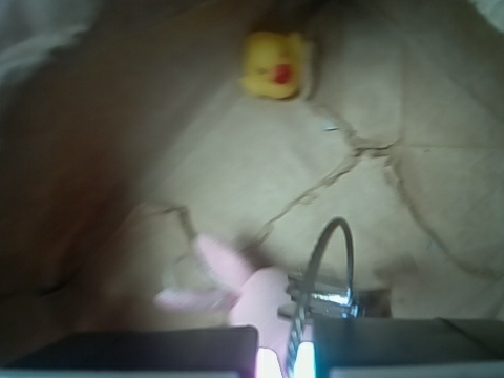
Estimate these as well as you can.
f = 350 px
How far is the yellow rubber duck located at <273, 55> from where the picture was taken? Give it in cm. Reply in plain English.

The range from the camera to the yellow rubber duck located at <273, 55> is 16 cm.

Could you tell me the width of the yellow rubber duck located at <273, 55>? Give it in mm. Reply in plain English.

The real width of the yellow rubber duck located at <273, 55> is roughly 29 mm.

